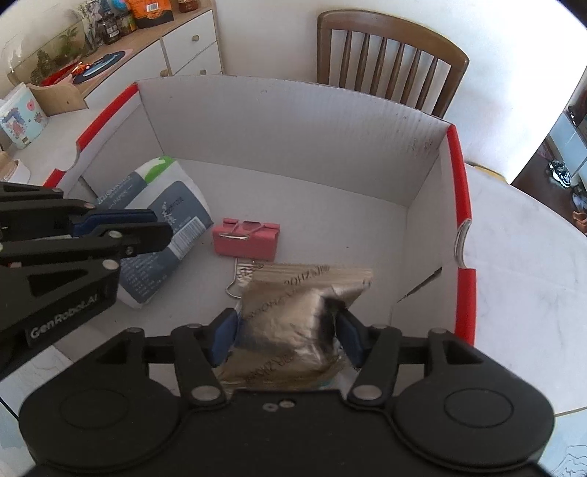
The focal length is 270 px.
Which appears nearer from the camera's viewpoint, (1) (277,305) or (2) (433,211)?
(1) (277,305)

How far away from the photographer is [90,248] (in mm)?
92

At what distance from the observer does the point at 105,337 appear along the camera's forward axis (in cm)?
19.7

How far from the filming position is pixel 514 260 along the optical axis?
0.227 metres

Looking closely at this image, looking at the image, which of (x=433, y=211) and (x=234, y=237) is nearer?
(x=433, y=211)

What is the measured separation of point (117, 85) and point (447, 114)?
103.9 centimetres

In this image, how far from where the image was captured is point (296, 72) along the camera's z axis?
84.2cm

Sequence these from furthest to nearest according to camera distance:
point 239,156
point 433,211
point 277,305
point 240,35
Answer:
point 240,35 > point 239,156 > point 433,211 > point 277,305

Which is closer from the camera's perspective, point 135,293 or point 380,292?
point 135,293

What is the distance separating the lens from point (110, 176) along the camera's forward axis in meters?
0.208

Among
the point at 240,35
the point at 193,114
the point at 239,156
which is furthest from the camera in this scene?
the point at 240,35

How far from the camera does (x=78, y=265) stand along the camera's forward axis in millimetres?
79

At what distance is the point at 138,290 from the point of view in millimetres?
192

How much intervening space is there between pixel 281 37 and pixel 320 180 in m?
0.803

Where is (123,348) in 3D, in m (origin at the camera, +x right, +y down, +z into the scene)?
(-0.055, 0.033, 0.075)

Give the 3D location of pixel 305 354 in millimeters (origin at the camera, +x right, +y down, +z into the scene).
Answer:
(8, 47, 117)

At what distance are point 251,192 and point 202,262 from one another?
0.277ft

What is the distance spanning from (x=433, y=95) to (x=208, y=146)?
78.0 cm

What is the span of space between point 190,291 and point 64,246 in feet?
0.456

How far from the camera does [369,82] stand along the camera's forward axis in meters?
0.762

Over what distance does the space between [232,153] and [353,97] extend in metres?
0.135

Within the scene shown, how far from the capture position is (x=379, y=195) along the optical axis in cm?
25.1

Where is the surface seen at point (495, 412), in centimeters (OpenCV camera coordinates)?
(4.7, 3.6, 4.0)
